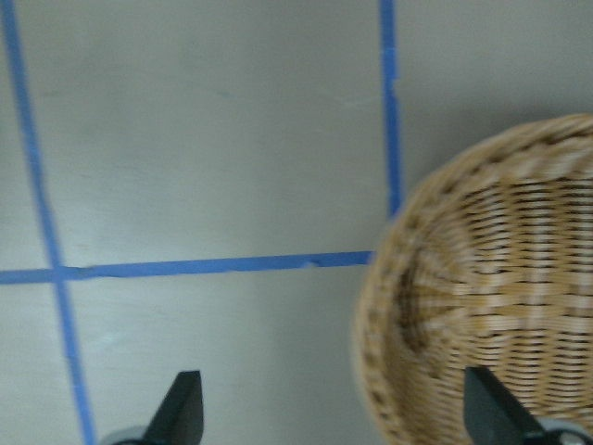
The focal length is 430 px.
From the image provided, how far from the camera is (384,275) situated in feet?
0.75

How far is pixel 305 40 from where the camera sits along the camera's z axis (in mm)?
275

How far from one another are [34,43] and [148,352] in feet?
0.72

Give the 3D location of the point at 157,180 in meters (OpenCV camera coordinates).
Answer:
(-0.094, -0.028, 0.290)

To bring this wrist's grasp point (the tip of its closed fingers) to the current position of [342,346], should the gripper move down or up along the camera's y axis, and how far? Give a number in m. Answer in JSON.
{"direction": "down", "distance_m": 0.032}

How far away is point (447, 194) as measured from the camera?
0.22 m

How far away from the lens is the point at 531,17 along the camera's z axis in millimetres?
274

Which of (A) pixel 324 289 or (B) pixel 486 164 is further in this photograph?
(A) pixel 324 289

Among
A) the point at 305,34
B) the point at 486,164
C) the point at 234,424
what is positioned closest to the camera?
the point at 486,164

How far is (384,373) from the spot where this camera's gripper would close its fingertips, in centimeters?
9.8

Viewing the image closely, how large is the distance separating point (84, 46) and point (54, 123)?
5.4cm

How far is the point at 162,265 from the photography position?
0.30m

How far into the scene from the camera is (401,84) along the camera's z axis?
0.920ft

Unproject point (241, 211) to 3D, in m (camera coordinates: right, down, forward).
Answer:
(-0.039, -0.007, 0.294)

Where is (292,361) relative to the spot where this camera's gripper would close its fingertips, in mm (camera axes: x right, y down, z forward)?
(-16, 44, 155)

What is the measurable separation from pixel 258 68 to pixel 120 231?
14.4 centimetres

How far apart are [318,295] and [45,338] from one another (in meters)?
0.20

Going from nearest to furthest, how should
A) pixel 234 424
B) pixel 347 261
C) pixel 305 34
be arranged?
pixel 305 34 → pixel 347 261 → pixel 234 424

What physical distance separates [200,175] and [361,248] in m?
0.12

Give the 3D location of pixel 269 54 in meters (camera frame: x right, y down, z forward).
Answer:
(-0.019, -0.108, 0.276)

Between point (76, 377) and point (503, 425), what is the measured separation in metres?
0.30

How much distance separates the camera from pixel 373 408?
24.7 centimetres

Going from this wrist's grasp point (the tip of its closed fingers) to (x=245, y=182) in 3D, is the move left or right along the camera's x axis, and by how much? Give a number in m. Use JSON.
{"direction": "left", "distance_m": 0.048}

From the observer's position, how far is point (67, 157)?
0.939 feet

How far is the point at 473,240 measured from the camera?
0.930 ft

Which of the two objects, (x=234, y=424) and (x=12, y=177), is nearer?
(x=12, y=177)

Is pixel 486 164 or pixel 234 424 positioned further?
pixel 234 424
